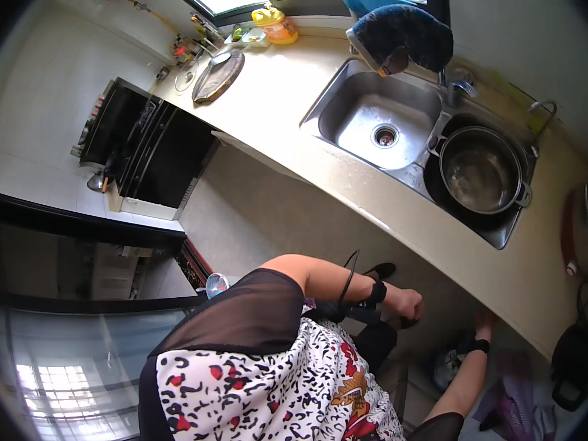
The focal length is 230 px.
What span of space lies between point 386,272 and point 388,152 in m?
0.738

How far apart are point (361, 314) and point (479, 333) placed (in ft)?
1.283

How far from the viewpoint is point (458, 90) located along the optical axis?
430 mm

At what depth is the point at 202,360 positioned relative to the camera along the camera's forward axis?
0.100 m

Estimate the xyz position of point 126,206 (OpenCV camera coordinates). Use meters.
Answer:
(-1.526, -0.120, 1.646)

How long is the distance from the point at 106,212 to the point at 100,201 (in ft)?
0.642

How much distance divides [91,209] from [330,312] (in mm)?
2215

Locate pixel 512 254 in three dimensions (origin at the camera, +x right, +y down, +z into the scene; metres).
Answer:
(0.551, 0.087, 0.364)

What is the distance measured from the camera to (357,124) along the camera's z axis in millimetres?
820

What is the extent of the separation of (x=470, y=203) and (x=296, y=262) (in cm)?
55.4

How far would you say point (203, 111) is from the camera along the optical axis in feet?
3.436

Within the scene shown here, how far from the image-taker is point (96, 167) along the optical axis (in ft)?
5.796

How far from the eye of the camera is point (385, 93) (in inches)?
28.17

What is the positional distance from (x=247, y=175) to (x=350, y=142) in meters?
1.091

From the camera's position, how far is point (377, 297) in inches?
16.24

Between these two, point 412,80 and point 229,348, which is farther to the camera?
point 412,80

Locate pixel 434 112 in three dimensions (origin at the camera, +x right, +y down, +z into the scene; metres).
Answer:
(0.486, -0.376, 0.609)

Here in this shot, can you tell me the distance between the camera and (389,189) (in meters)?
0.555

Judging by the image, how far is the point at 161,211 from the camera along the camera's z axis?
6.718 feet

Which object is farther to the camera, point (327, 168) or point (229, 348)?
point (327, 168)
